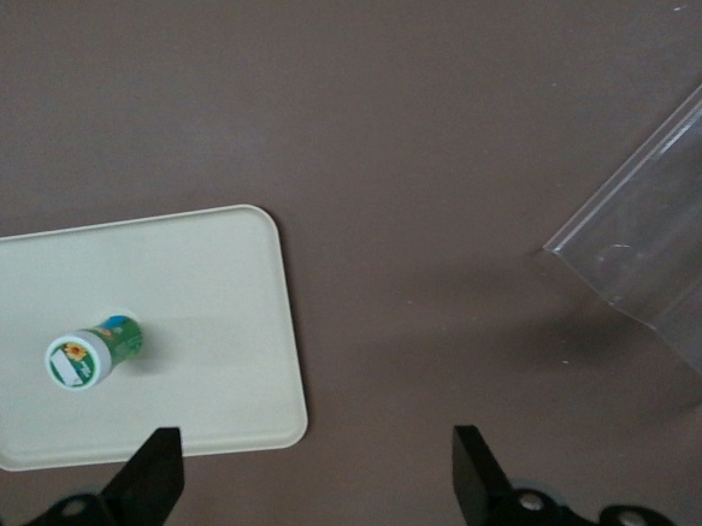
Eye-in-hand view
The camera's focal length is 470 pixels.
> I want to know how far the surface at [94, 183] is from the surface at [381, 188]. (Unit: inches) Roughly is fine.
The distance separating the surface at [94, 183] and the surface at [381, 188] is roughly 12 inches.
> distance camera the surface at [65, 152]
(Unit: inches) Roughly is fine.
The camera is separated from the surface at [65, 152] by 19 inches.
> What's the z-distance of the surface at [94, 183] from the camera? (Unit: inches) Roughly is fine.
The distance between the lens and the surface at [94, 183] is 19 inches.
